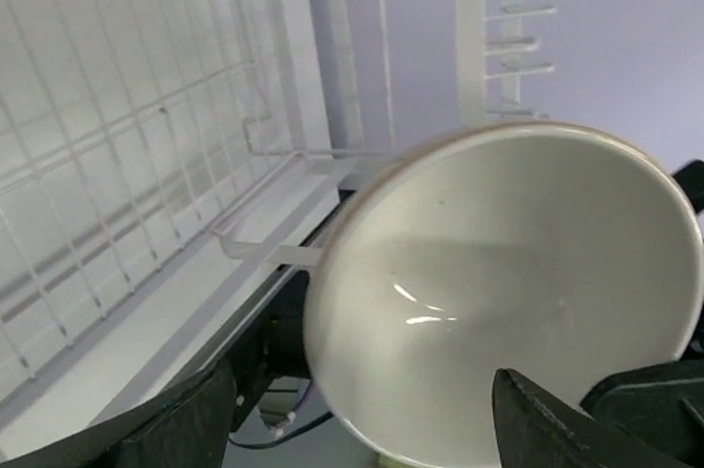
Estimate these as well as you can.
Left or right of the gripper: the dish rack near [149, 127]?

That's left.

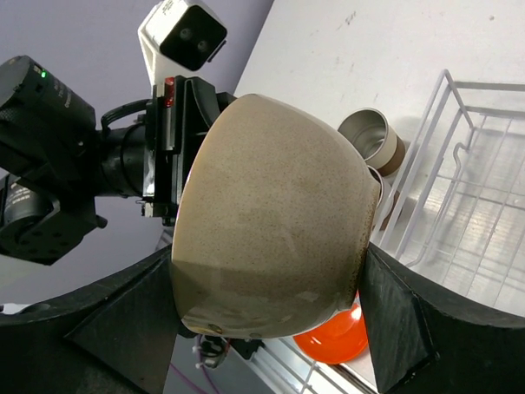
Left or right of the gripper: the orange-red plate near [334, 343]?

That's right.

